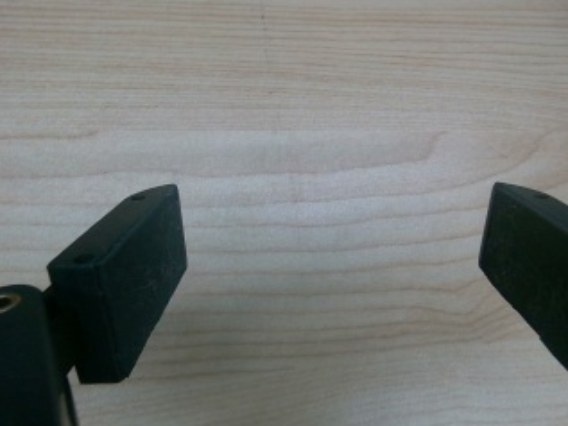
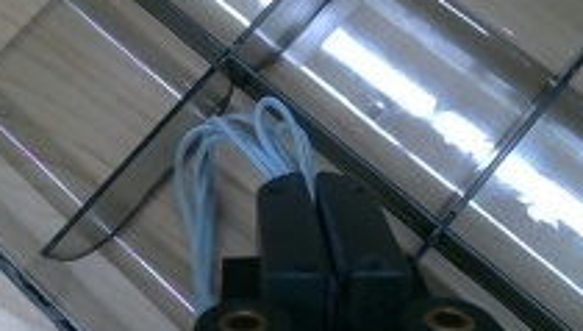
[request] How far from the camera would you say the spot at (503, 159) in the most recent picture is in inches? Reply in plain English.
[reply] The estimated depth of the spot at (503, 159) in the most recent picture from the camera is 6.0 in.
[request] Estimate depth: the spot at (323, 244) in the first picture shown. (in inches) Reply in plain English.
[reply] Seen from the camera, the spot at (323, 244) in the first picture shown lies at a depth of 5.4 in.
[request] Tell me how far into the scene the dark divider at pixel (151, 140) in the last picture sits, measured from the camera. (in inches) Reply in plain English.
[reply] The distance from the camera to the dark divider at pixel (151, 140) in the last picture is 5.2 in.
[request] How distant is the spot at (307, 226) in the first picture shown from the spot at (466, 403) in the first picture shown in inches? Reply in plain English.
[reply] The segment joining the spot at (466, 403) in the first picture shown and the spot at (307, 226) in the first picture shown has a length of 3.1 in.
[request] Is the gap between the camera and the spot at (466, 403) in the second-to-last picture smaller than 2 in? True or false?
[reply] False.
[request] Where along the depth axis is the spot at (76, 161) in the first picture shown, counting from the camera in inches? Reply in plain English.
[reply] As far as I can tell, the spot at (76, 161) in the first picture shown is 5.4 in from the camera.
